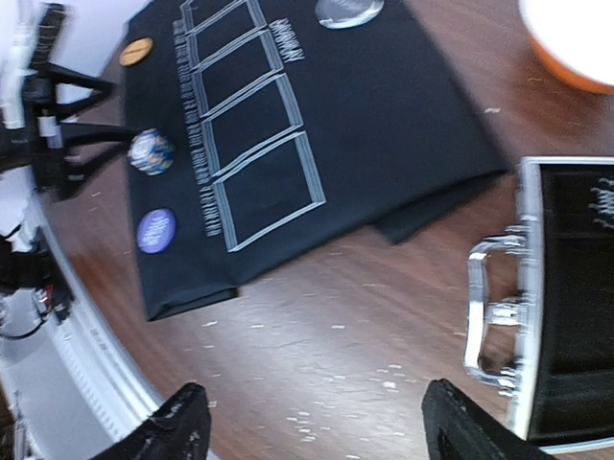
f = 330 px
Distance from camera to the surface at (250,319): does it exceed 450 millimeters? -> no
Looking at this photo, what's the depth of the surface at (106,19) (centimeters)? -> 43 centimeters
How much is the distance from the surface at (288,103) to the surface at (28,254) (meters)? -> 0.46 meters
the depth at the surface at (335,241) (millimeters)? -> 256 millimeters
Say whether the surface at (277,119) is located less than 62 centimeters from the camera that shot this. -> yes
